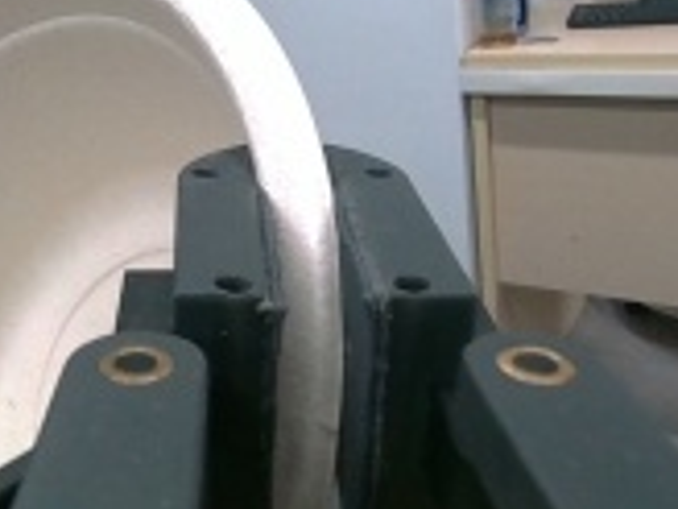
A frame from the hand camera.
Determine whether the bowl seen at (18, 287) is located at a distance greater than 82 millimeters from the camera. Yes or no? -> yes
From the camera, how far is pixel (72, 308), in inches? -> 7.5 inches
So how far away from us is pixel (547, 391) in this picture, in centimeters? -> 7.0 centimeters
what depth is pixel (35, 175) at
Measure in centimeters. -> 18.6 centimeters
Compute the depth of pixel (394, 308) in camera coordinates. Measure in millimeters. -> 78 millimeters
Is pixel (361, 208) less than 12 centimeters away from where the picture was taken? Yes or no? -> yes
